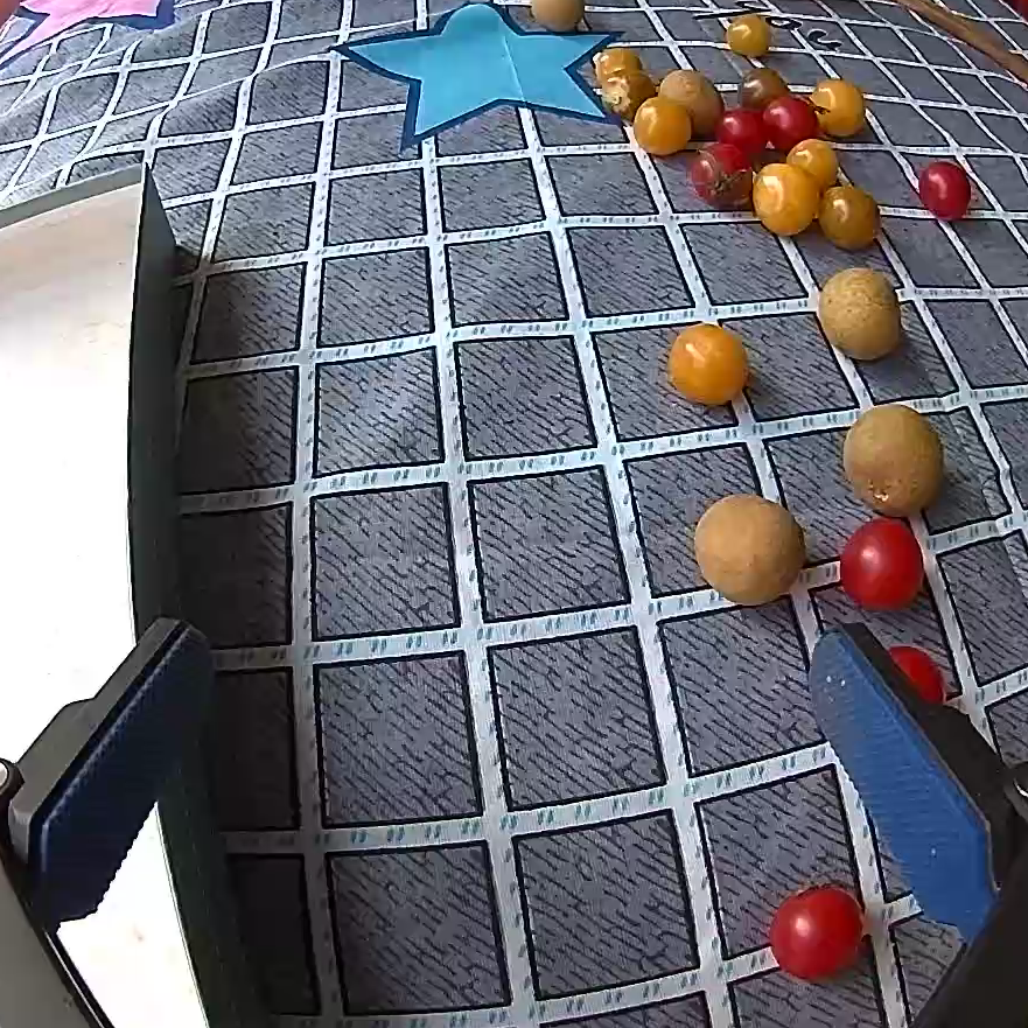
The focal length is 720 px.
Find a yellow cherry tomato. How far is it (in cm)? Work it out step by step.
Position in the image: (704, 355)
Edge pixels: (707, 323), (707, 404)
Apparent span = 404 − 323 = 81 px
Physical span ≈ 2.1 cm
Distance = focal length × physical span ÷ apparent span = 720 × 2.1 ÷ 81 = 18.7 cm
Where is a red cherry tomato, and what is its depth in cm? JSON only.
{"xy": [820, 924], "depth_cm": 10.4}
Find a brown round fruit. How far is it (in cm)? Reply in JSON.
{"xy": [892, 449], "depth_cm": 15.7}
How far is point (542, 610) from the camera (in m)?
0.16
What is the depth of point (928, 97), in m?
0.29
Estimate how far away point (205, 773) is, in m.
0.13
